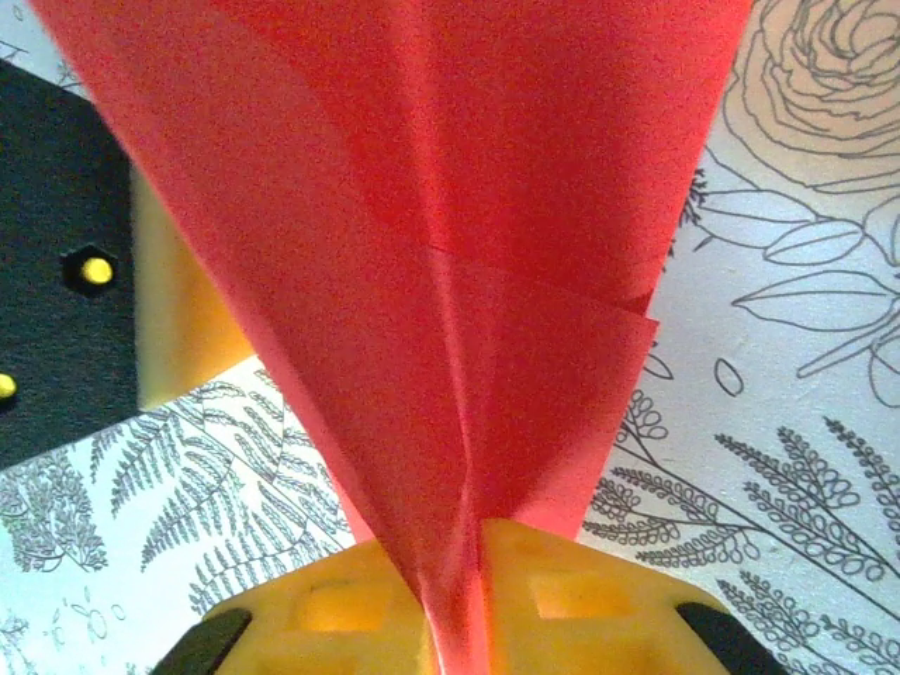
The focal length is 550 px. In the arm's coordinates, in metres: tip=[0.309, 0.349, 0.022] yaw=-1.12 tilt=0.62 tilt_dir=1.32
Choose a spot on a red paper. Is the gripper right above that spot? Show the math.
Red paper: at (426, 196)
Going straight down, the gripper lands at: (461, 546)
Error right in the image ≈ -0.007 m
Error up in the image ≈ 0.060 m
Image right, in the arm's axes = (cos(yaw), sin(yaw)) = (cos(-1.12), sin(-1.12)) = (0.436, -0.900)
Image up, in the arm's axes = (-sin(yaw), cos(yaw)) = (0.900, 0.436)
Move = error right × image right + error up × image up = -0.007 × (0.436, -0.900) + 0.060 × (0.900, 0.436) = (0.051, 0.032) m
Goal = tip + move = (0.309, 0.349) + (0.051, 0.032) = (0.360, 0.381) m
Length of the move = √(0.051² + 0.032²) = 0.060 m
Lined up (within 0.02 m)? 0.060 ≥ 0.02, so no
